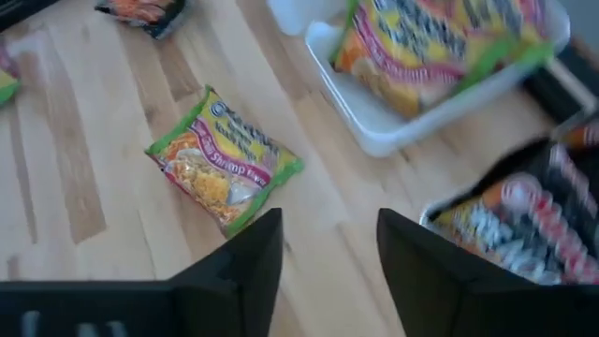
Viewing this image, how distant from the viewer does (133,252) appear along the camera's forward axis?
345 millimetres

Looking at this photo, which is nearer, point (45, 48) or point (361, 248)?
point (361, 248)

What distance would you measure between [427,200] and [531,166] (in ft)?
0.37

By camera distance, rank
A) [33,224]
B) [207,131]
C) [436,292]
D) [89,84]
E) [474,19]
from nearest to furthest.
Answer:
[436,292] < [474,19] < [207,131] < [33,224] < [89,84]

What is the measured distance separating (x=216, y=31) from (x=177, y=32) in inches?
2.41

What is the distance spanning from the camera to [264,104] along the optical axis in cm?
37.0

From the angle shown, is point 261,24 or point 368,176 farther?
point 261,24

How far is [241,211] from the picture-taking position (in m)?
0.31

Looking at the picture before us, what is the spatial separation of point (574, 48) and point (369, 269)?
1.001 ft

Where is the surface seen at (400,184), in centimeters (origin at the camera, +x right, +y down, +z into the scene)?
(10.0, 1.5, 31.4)

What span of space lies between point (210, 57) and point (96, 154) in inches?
7.69

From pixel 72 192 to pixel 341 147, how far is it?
1.125ft

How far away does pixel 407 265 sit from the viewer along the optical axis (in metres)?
0.08

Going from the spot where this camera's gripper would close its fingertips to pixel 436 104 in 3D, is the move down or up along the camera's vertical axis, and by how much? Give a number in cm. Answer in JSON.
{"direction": "up", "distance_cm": 7.9}

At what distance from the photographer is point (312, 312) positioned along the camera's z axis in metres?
0.29

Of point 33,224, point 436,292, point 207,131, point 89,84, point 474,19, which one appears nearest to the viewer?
point 436,292

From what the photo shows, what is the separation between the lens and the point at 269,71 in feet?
1.25

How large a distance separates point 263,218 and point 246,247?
22 millimetres

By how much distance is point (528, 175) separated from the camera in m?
0.20

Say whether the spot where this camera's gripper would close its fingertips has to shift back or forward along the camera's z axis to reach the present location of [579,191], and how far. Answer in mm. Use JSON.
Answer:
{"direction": "forward", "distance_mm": 79}

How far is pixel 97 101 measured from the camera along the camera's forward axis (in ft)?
1.37

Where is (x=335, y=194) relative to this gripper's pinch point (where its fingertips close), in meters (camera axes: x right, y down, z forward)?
(0.023, 0.007, 0.214)

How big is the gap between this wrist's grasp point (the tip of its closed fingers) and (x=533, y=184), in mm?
169

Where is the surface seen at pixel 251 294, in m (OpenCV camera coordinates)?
(-0.011, 0.027, 0.065)

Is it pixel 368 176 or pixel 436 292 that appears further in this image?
pixel 368 176

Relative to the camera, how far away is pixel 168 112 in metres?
0.39

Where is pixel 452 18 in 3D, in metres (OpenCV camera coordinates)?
(0.141, -0.143, 0.284)
